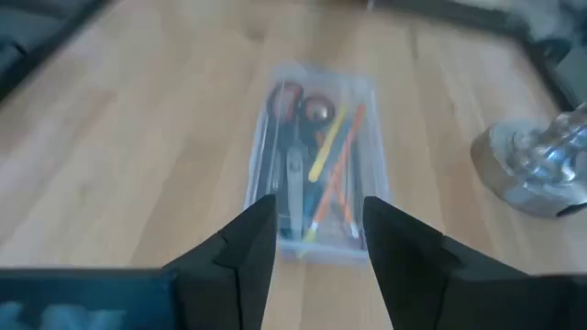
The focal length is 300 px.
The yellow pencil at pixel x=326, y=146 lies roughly 9.8 inches from the fingertips.
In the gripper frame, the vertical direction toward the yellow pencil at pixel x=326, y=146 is down.
